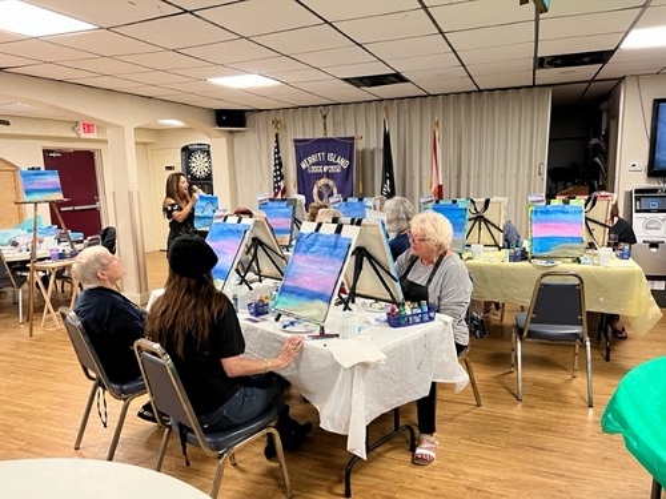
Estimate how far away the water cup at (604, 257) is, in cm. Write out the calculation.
Edges: (604, 247), (604, 266)
Physical span: about 14.2 cm
Span in the image = 266 - 247 = 19 px
Focal length: about 480 px
Distance = focal length * physical span / span in the image = 480 * 14.2 / 19 = 358.7 cm
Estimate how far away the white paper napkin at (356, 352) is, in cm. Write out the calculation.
Edges: (325, 344), (386, 358)
Physical span: about 26.2 cm
Span in the image = sqrt((386 - 325)^2 + (358 - 344)^2) = 63 px
Distance = focal length * physical span / span in the image = 480 * 26.2 / 63 = 199.6 cm
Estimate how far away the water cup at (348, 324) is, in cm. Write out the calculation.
Edges: (348, 310), (348, 338)
Physical span: about 12.7 cm
Span in the image = 338 - 310 = 28 px
Distance = focal length * physical span / span in the image = 480 * 12.7 / 28 = 217.7 cm
